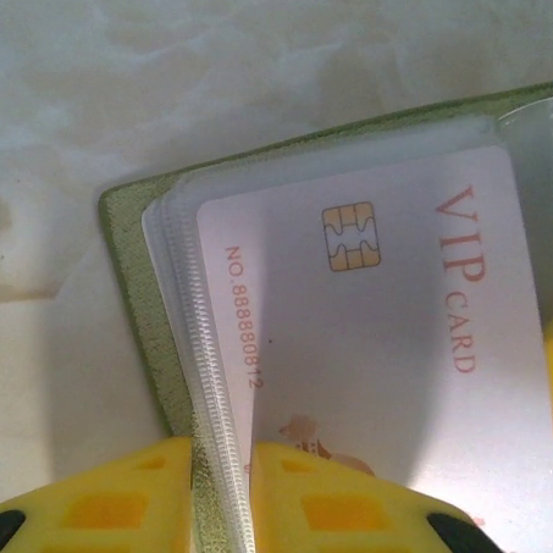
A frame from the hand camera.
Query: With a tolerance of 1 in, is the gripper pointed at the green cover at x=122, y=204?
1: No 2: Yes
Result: 1: No
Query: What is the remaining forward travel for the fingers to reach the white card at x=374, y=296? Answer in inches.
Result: 0.3 in.
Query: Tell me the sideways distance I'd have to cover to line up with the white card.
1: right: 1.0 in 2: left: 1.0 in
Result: 1: right: 1.0 in
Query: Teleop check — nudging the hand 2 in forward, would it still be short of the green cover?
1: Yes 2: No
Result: 2: No
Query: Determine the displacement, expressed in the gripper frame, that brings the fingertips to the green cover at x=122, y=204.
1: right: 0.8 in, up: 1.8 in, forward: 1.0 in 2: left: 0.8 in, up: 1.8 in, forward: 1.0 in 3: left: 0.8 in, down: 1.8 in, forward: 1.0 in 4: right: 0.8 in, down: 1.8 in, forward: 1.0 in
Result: 2: left: 0.8 in, up: 1.8 in, forward: 1.0 in
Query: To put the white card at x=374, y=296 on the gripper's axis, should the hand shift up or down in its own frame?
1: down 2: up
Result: 2: up
